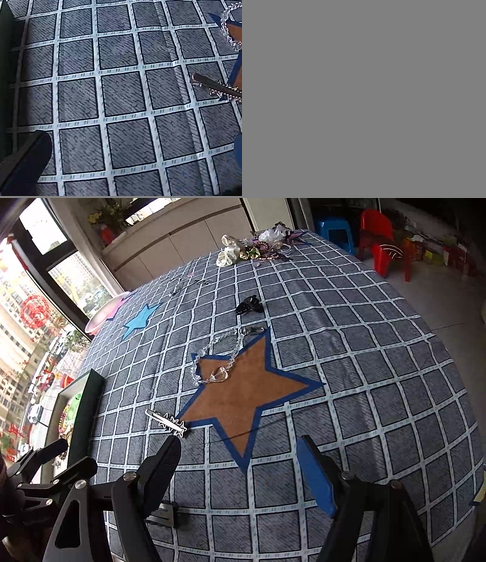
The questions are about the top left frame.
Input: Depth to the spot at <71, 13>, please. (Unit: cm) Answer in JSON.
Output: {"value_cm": 22.1}
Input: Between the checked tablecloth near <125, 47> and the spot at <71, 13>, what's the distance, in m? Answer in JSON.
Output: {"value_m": 0.075}
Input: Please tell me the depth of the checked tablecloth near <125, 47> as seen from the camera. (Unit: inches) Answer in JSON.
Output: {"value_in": 8.0}
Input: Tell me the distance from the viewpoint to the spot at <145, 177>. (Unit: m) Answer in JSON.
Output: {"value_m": 0.159}
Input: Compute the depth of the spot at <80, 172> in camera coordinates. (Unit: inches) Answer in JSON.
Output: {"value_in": 6.4}
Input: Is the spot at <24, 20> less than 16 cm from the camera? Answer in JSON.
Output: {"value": false}
